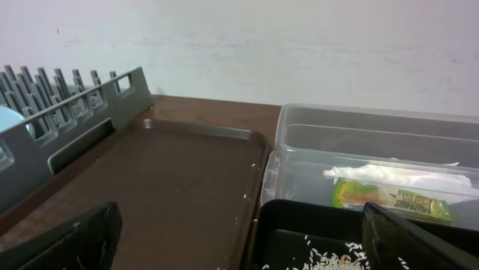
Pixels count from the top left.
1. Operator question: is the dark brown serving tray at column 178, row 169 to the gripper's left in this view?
yes
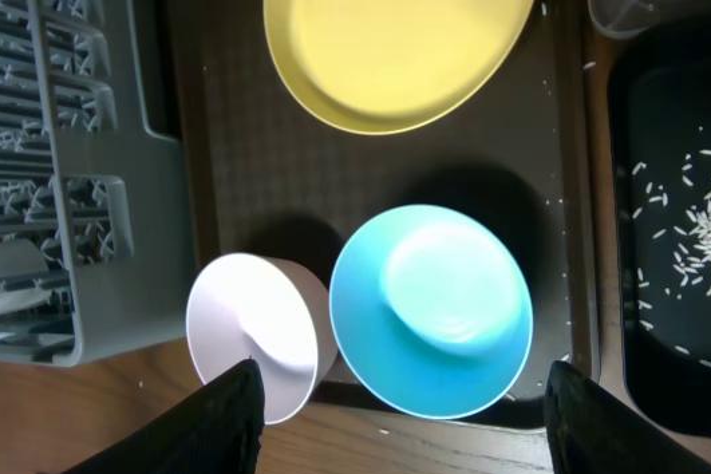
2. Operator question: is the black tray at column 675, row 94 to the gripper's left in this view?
no
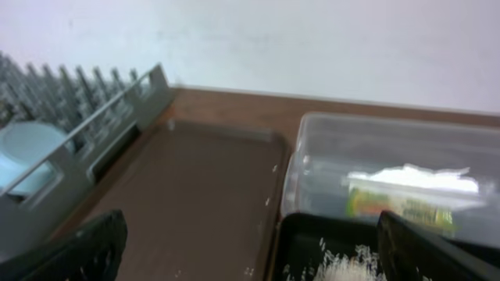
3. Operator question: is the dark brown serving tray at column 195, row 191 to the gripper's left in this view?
yes
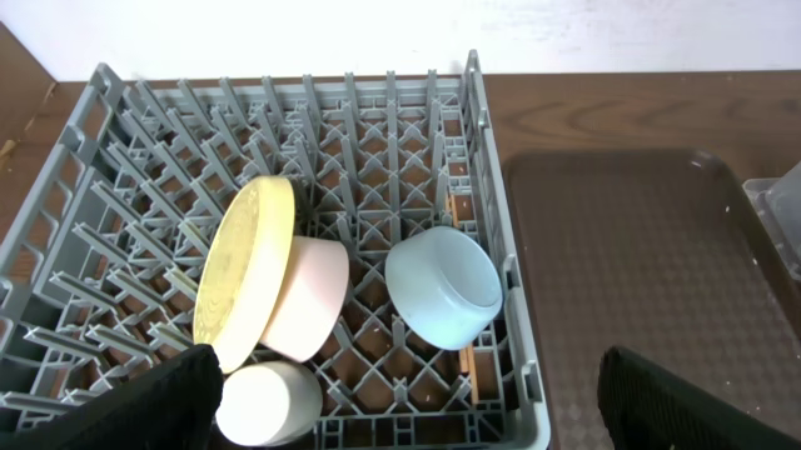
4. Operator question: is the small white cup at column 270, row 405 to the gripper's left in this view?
yes
